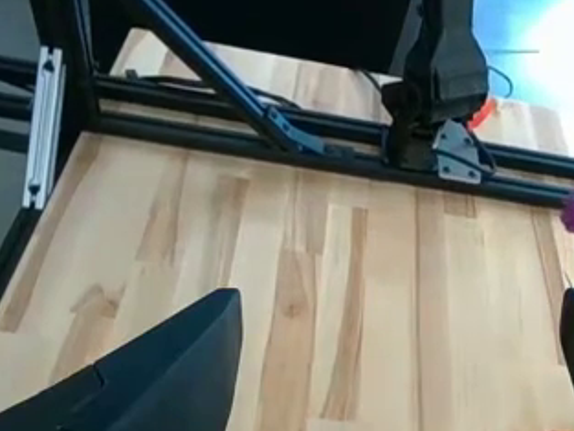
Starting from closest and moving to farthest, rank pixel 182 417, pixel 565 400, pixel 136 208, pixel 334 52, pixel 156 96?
pixel 182 417, pixel 565 400, pixel 136 208, pixel 156 96, pixel 334 52

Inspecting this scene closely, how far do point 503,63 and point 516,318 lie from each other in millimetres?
1829

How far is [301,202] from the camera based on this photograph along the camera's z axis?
0.642 metres

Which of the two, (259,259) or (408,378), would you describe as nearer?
(408,378)

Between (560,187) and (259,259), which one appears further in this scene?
(560,187)

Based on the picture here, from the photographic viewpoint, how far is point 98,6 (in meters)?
0.635

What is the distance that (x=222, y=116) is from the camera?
69.1 centimetres

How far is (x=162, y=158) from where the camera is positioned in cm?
66.0

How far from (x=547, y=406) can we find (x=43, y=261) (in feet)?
1.577

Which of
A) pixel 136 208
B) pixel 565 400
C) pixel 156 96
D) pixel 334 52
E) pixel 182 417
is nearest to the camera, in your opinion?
pixel 182 417

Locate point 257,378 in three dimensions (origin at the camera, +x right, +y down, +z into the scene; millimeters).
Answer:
(-24, 140, 521)

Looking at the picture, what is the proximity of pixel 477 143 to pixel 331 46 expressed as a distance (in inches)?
39.26

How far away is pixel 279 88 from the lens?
748 millimetres

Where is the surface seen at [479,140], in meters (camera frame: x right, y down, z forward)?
(0.242, -0.095, 0.728)

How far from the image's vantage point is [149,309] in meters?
0.551

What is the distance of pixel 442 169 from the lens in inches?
25.98

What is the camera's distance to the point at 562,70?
220.0 centimetres

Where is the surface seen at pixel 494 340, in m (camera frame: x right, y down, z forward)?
(0.202, 0.122, 0.564)

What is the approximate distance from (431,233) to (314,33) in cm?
109.2

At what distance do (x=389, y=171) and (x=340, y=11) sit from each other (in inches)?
38.99

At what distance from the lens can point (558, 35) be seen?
2.342 meters

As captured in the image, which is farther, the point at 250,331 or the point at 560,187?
the point at 560,187

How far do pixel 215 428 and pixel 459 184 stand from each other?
61.2cm
